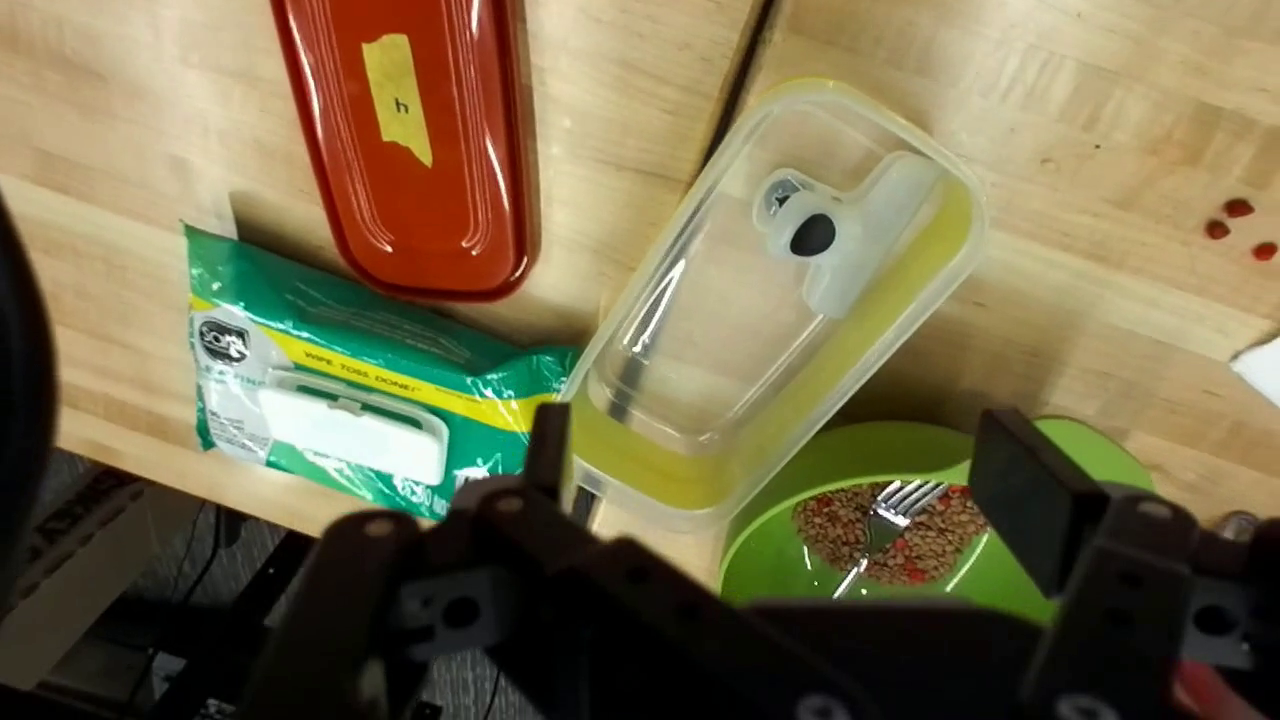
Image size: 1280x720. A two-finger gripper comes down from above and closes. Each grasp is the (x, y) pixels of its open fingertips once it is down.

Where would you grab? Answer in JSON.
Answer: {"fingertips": [[648, 204], [694, 248]]}

